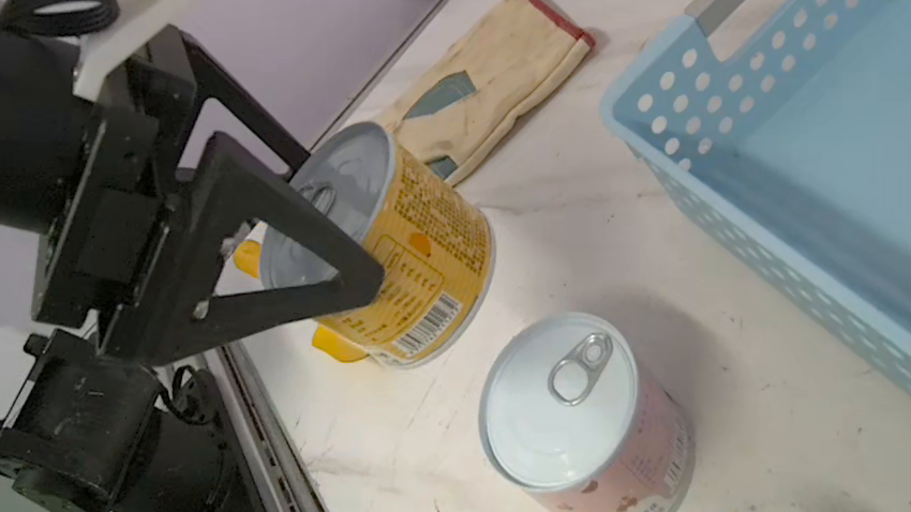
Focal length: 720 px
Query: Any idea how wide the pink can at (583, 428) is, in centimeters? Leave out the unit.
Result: 6.5
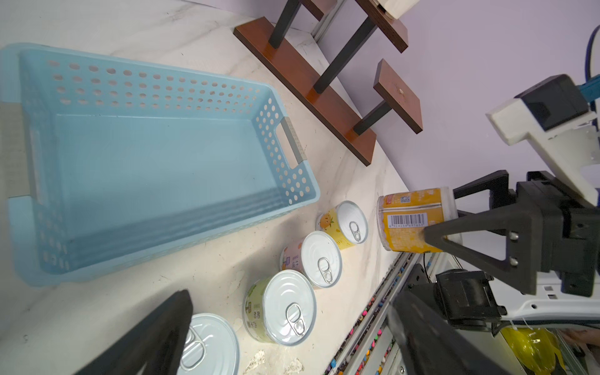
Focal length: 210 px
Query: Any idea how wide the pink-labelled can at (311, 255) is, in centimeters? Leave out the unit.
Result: 8.5
